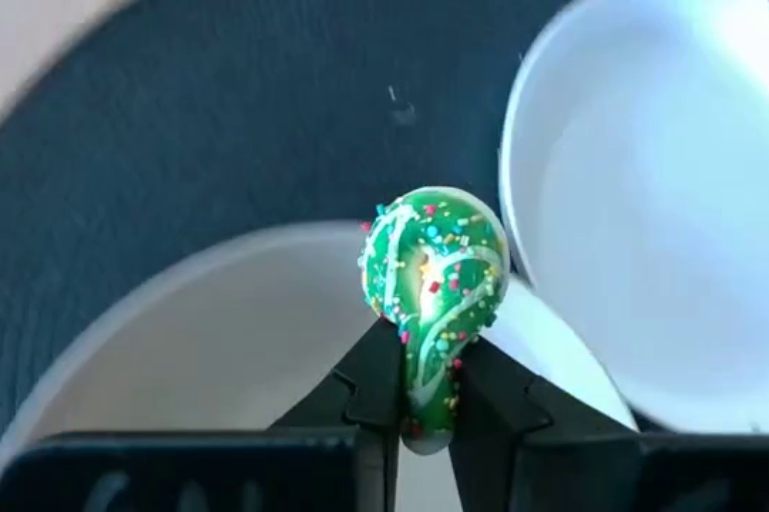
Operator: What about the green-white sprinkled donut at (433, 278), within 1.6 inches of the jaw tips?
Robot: Yes
